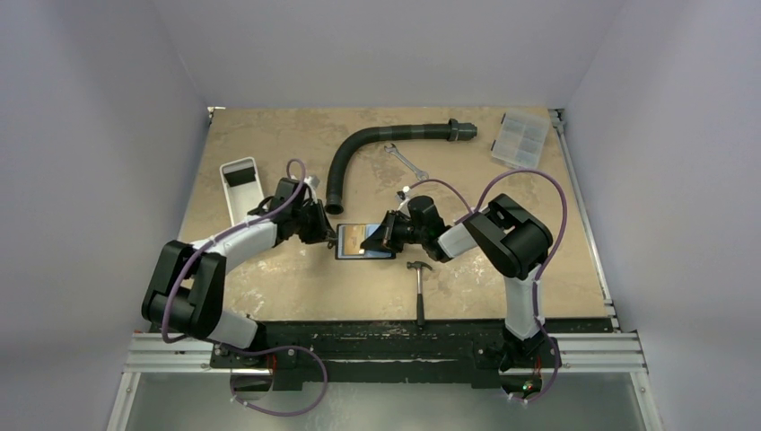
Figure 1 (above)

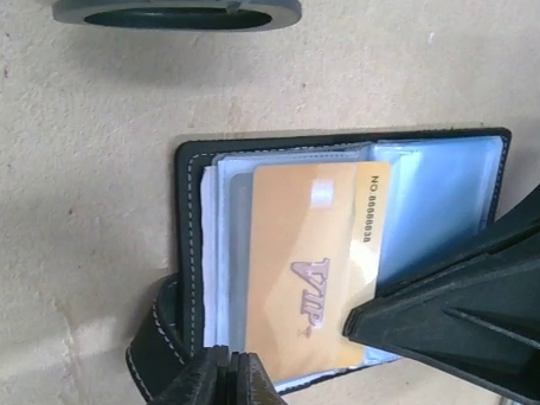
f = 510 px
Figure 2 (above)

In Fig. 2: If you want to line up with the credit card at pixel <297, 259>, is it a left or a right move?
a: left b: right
b: right
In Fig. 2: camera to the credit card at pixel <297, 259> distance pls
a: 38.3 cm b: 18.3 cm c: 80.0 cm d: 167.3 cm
b: 18.3 cm
